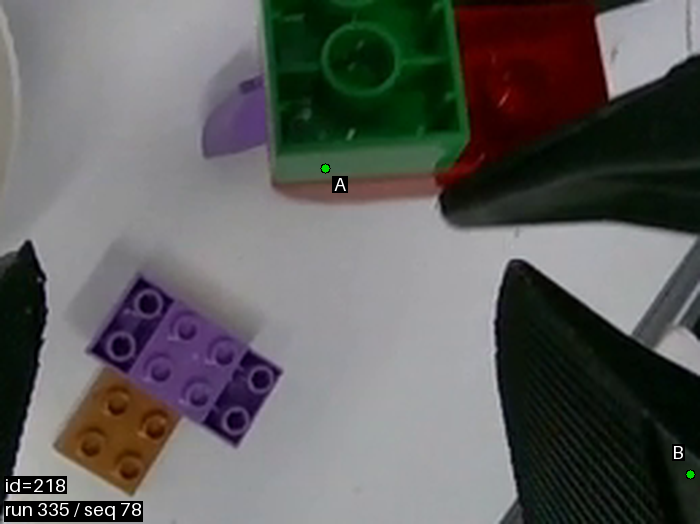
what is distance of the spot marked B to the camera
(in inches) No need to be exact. 3 inches.
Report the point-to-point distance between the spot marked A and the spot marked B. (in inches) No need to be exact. 4 inches.
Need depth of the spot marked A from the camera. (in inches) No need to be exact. 7 inches.
